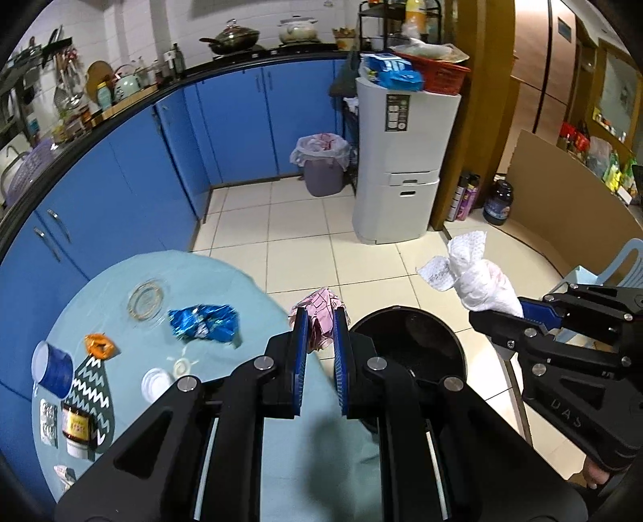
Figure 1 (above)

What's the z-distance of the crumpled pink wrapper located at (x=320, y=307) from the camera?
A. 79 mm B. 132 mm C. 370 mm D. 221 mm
B
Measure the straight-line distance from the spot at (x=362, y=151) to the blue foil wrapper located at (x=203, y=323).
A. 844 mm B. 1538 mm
A
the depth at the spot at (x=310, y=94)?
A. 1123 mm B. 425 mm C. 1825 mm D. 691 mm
A
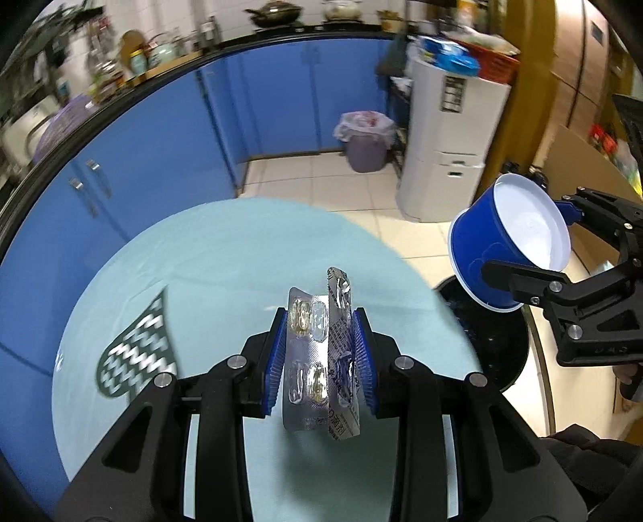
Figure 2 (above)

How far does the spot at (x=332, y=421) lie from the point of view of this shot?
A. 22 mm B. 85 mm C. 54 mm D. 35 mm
B
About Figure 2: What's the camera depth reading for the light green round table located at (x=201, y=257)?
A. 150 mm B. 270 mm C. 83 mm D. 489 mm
B
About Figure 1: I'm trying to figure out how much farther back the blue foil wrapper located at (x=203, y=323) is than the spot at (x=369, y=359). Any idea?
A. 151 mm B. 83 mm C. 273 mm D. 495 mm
A
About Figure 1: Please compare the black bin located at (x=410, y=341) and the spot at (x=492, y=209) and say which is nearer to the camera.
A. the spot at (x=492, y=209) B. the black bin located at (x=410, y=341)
B
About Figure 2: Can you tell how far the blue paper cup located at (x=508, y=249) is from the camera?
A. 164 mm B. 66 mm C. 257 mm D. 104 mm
D
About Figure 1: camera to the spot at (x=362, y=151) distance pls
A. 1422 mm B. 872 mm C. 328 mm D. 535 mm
B
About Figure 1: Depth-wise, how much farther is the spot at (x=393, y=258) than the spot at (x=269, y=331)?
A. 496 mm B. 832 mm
B
